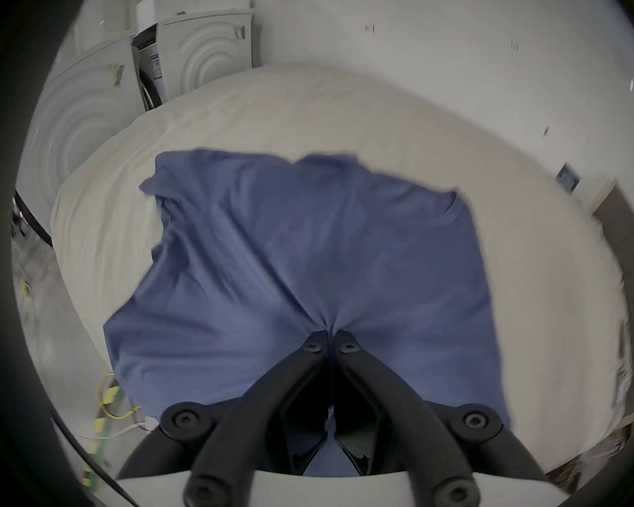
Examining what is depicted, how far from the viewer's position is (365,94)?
0.52 metres

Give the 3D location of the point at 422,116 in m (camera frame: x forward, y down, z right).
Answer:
(0.481, -0.406, 0.308)

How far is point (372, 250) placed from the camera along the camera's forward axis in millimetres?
221

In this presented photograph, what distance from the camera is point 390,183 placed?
27.6cm

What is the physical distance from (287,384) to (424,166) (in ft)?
1.25

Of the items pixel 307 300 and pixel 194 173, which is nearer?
pixel 307 300

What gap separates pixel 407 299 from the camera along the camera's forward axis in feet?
0.64

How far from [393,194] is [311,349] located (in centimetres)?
24.2

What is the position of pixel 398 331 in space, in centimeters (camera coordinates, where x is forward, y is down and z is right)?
(17.8, 7.4, 7.5)

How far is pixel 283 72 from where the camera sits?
2.054ft

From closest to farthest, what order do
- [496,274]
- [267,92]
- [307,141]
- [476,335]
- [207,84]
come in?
[476,335]
[496,274]
[307,141]
[267,92]
[207,84]

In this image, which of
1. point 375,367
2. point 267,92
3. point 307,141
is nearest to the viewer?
point 375,367

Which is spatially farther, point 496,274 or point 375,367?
point 496,274

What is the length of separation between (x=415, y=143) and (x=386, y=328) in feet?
1.24

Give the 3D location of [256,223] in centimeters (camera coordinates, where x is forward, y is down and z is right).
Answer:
(22.5, -3.3, -6.7)

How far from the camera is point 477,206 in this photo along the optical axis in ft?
0.93

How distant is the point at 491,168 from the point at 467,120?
45.8cm

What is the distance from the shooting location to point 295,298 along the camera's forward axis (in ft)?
0.62

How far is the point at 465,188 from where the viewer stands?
30.5 centimetres

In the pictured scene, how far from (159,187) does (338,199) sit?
26.5cm

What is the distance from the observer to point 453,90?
617mm

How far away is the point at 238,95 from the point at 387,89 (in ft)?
1.86

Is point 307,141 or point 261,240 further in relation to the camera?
point 307,141
